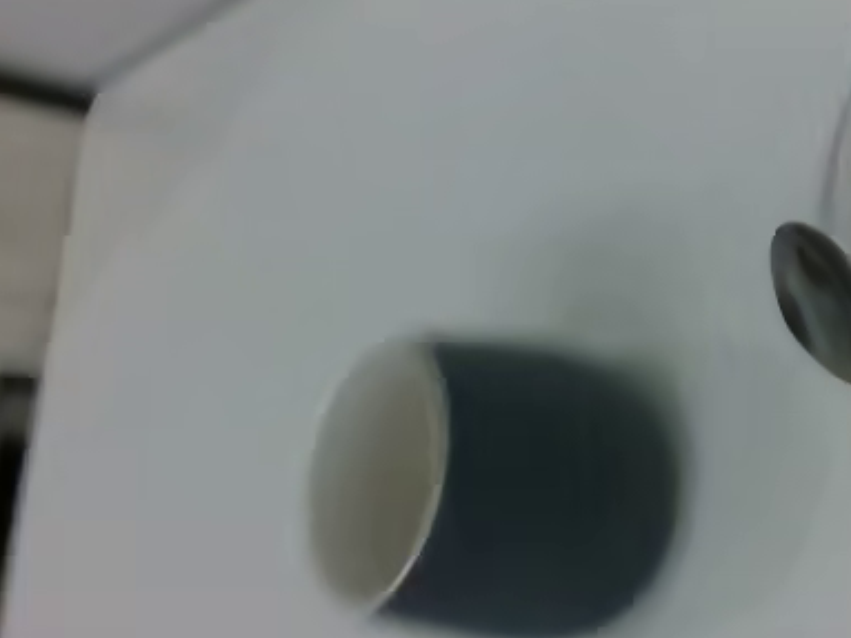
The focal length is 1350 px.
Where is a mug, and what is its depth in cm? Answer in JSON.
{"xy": [496, 481], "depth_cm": 36.7}
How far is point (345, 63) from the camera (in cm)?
63.8
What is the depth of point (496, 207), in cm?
51.7
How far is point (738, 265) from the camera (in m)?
0.408
